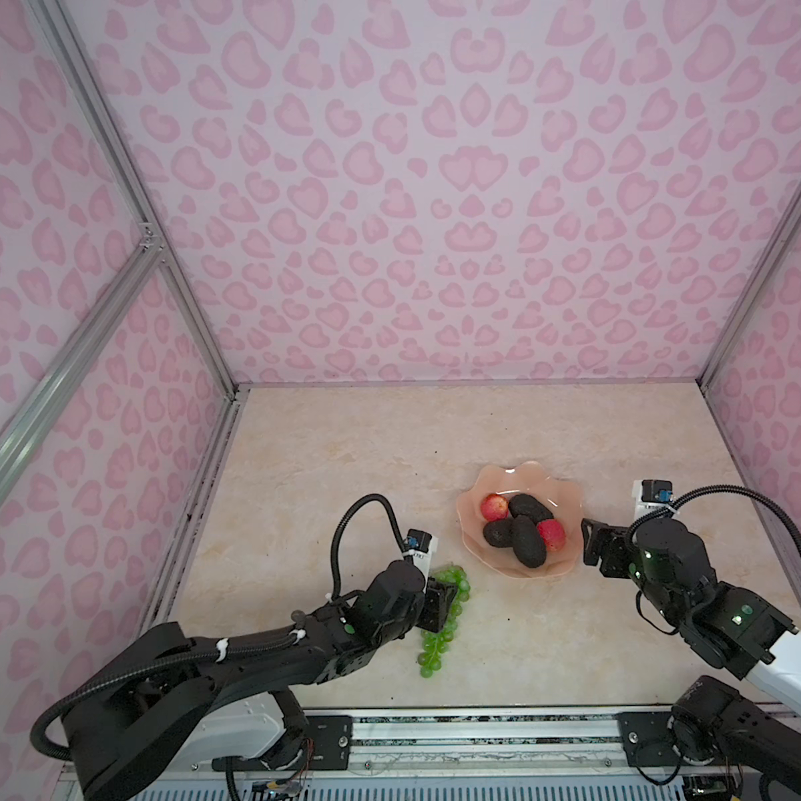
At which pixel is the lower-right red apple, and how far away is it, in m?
(554, 535), 0.900 m
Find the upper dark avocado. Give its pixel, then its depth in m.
(498, 532), 0.916 m
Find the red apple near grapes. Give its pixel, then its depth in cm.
(494, 506), 94.6 cm
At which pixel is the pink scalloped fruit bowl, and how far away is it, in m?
(565, 498), 1.006 m
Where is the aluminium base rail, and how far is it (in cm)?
(595, 742), 75.8 cm
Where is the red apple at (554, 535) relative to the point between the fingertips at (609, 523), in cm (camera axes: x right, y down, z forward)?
-6.0, 4.4, 11.6
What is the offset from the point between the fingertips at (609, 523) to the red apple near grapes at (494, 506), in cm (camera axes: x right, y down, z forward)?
-16.3, -0.1, 16.2
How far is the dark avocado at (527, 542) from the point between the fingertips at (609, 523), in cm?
15.5
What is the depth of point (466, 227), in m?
0.97
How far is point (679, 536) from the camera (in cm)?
56.8
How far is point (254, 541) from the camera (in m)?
0.99
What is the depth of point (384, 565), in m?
0.93
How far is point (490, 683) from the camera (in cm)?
80.7
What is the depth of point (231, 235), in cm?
97.4
